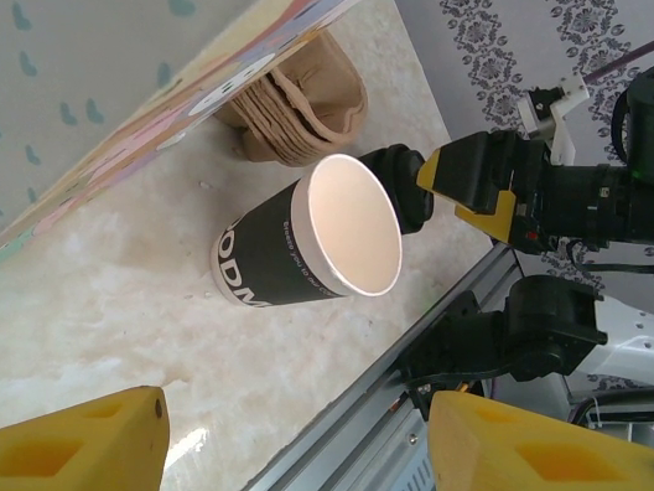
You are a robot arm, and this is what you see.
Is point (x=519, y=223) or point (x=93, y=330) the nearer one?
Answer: point (x=93, y=330)
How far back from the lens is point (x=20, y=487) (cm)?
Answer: 5.7
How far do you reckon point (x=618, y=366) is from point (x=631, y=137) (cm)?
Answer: 22.4
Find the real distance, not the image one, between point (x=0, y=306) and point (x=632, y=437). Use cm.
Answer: 84.2
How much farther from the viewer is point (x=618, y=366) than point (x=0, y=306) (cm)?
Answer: 21.5
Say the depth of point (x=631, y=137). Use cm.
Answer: 32.2
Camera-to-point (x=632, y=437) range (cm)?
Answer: 75.0
